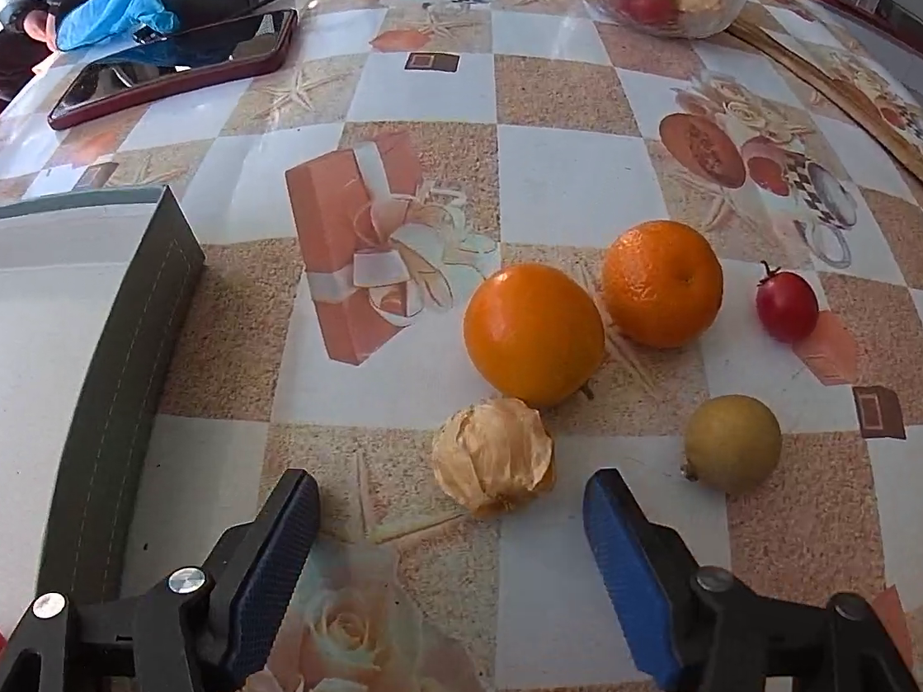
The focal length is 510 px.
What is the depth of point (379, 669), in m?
0.102
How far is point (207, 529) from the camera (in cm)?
11.7
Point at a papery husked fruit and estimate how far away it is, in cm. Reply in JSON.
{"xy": [494, 455], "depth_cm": 10.7}
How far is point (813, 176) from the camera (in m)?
0.191
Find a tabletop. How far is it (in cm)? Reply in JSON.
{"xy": [544, 168], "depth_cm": 18.2}
